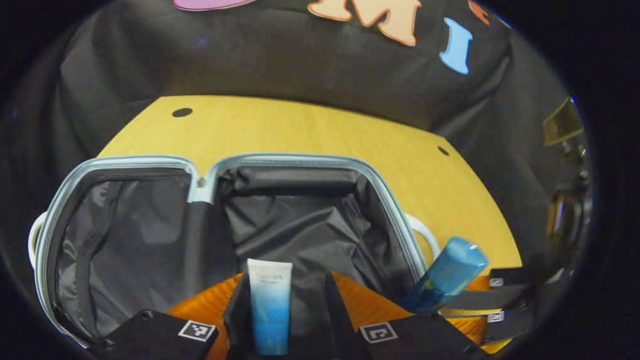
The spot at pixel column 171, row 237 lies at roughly 15.5 cm from the camera.
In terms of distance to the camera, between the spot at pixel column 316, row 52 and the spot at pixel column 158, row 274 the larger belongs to the spot at pixel column 316, row 52.
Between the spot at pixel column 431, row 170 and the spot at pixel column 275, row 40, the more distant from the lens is the spot at pixel column 431, row 170.
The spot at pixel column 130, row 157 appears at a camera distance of 17.9 cm.
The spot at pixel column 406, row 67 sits 50.4 cm from the camera.
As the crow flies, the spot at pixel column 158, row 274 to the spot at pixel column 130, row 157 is 17.8 cm.
